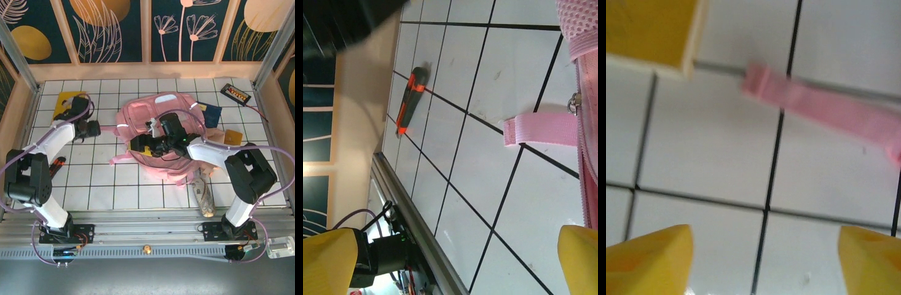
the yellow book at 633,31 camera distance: 17.1 centimeters.
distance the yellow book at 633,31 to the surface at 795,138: 13.8 centimeters.
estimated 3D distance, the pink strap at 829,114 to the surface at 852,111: 1.8 centimeters.
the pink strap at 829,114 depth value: 18.3 centimeters.
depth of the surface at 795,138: 18.4 centimeters.
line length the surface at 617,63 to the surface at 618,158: 7.1 centimeters.
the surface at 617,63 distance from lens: 18.4 centimeters.
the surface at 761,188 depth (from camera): 18.2 centimeters.
